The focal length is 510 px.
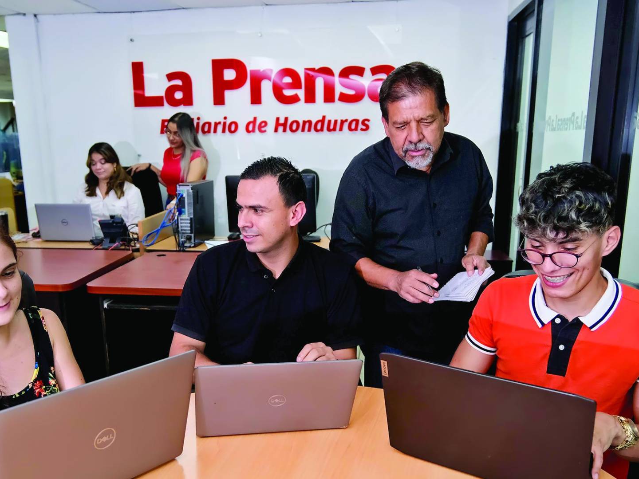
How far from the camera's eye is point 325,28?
15.4 ft

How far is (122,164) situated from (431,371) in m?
4.81

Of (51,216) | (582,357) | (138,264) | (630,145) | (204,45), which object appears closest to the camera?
(582,357)

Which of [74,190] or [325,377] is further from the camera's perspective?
[74,190]

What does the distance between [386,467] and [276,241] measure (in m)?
0.80

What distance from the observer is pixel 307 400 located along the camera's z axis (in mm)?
1256

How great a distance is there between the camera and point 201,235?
141 inches

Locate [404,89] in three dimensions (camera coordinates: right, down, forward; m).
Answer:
(0.30, -0.54, 1.86)

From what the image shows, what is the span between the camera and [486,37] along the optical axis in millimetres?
4520

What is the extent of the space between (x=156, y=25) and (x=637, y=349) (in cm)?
485

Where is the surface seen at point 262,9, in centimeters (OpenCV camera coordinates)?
(-53, -214, 472)

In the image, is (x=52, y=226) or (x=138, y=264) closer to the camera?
(x=138, y=264)

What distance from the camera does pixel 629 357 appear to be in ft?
4.31

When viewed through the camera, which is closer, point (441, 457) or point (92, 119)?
point (441, 457)

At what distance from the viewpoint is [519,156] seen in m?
4.23

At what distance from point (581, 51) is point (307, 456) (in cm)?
250

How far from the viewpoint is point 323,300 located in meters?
1.79

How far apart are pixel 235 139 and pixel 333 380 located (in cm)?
408

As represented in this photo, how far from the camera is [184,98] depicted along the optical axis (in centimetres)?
494

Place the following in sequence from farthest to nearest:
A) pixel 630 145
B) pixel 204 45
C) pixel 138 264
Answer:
pixel 204 45, pixel 138 264, pixel 630 145

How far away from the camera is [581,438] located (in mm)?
954

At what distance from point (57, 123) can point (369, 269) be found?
14.7 feet

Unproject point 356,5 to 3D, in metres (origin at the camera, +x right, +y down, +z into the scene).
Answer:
(0.33, -2.10, 4.62)
